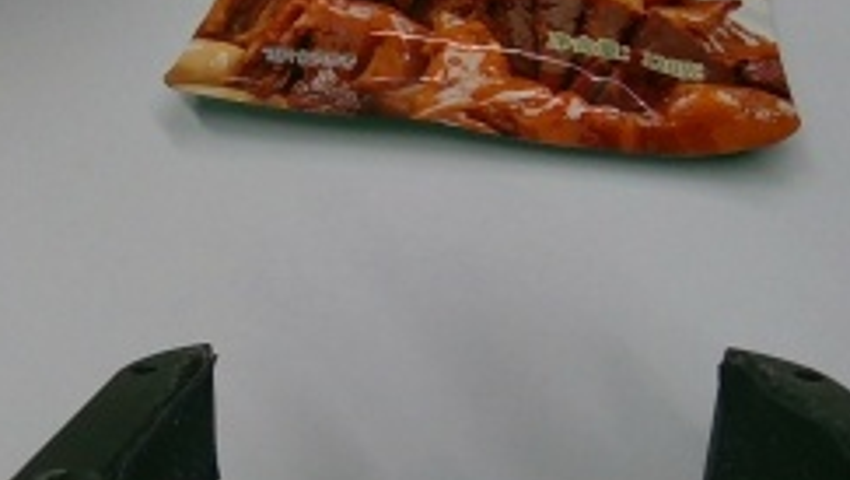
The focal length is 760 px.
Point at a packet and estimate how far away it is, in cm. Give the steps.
Pixel: (564, 29)
Opposite edges: (194, 36), (771, 36)
Size in the image = 771 - 194 = 577 px
Physical size ≈ 16.2 cm
Depth = focal length × physical size / size in the image = 760 × 16.2 / 577 = 21.3 cm
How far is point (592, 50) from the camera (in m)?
0.20
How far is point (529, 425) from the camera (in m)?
0.16
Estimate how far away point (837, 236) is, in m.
0.18
